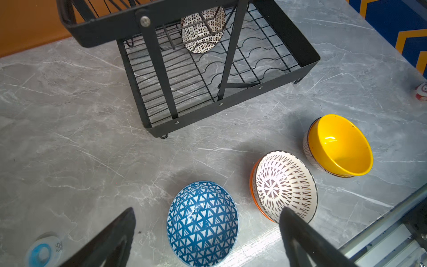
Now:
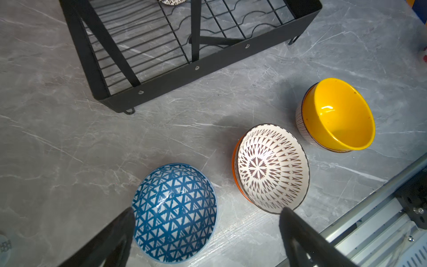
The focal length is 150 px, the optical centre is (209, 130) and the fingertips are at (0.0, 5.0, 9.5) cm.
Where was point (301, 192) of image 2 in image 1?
[310, 210]
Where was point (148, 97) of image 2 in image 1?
[180, 126]
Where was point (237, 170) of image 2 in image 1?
[256, 189]
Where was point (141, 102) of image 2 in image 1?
[175, 129]
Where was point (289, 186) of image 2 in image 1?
[300, 205]
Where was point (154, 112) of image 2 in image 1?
[183, 137]
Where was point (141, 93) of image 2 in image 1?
[177, 123]
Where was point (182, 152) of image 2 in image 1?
[205, 171]
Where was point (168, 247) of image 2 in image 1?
[195, 254]
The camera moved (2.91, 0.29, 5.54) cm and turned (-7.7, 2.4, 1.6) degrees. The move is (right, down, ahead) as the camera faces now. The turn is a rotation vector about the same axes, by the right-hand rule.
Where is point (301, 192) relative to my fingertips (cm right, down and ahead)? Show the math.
Same point in image 1: (310, 210)
Lens distortion: small, but non-square pixels can throw off triangulation
Depth by eye ≈ 21.0 cm
Right of the camera ≈ 13.0 cm
Down from the camera ≈ 8.1 cm
Offset = (right, down, depth) - fingertips = (13.0, 8.1, 21.0) - (0.0, 5.0, 9.5) = (13.0, 3.1, 11.5) cm
Would closing now pinch that exact spot? no
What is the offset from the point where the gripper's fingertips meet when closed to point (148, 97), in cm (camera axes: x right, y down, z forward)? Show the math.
Same point in image 1: (180, 126)
Lens distortion: small
Without the rotation = (180, 126) rotated by (7.7, -2.4, -1.6) degrees = (173, 106)
Parallax in x = 173 - 148 = 25 px
Pixels from centre = 173 - 209 = -36 px
Depth = (focal length * move right - pixels from centre * move ahead) / parallax = (150 * 2.91 - (-36) * 5.54) / 25 = (436.5 - (-199.44)) / 25 = 635.94 / 25 = 25.4 cm
Right of the camera ≈ -10.4 cm
Down from the camera ≈ -5.3 cm
Offset = (right, down, depth) - fingertips = (-10.4, -5.3, 25.4) - (0.0, 5.0, 9.5) = (-10.4, -10.3, 15.9) cm
Would closing now pinch that exact spot? no
